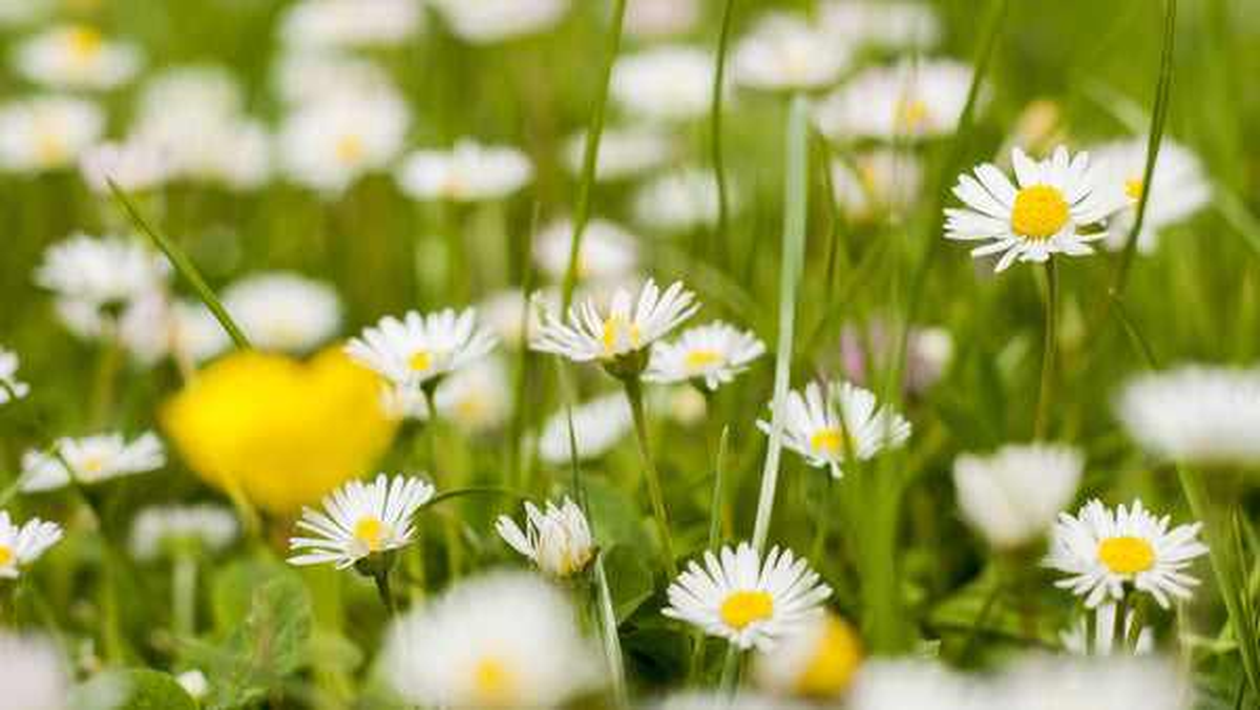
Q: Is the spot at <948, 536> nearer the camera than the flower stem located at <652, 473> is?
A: No
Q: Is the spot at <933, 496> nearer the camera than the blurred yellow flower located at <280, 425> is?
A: No
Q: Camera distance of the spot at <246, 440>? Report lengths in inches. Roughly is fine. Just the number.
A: 9
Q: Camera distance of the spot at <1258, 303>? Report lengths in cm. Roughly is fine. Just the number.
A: 33
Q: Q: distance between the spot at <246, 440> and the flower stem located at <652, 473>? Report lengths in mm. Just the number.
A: 55
